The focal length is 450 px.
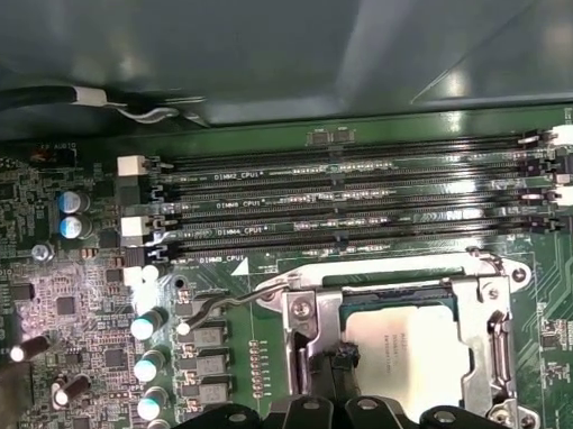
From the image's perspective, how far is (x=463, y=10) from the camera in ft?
0.259

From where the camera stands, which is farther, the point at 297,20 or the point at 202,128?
the point at 202,128

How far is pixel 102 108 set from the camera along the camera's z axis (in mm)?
134

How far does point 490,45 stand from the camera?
98mm

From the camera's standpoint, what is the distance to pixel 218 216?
0.167 m

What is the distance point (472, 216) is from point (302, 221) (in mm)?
63

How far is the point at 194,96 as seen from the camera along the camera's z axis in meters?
0.140

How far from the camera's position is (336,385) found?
140mm

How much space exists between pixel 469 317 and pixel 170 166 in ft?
0.400

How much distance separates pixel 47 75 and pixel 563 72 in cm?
14.1

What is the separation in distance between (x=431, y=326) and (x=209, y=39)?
0.123 metres

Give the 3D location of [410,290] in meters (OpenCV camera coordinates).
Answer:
(0.046, 0.028, 0.163)

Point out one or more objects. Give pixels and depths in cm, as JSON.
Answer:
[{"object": "cpu", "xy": [400, 346], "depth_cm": 16.0}, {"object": "socket", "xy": [498, 312], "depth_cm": 16.1}]

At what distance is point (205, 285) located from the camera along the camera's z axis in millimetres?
169

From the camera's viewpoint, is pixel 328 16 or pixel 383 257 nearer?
pixel 328 16

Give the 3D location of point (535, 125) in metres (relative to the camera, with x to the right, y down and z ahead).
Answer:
(0.093, -0.033, 0.162)

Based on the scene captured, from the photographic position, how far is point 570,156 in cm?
14.7

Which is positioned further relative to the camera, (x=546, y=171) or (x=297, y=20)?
(x=546, y=171)
